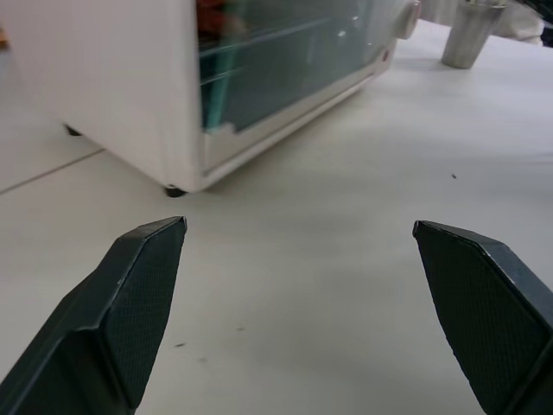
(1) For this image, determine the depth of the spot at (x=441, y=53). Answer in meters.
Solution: 0.52
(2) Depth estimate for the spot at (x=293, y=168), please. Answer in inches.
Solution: 11
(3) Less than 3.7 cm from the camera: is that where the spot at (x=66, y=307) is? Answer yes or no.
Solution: No.
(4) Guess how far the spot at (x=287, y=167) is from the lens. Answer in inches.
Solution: 11
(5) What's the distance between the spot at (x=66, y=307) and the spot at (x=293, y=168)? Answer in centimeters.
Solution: 22
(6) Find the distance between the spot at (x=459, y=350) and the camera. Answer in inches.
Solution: 3
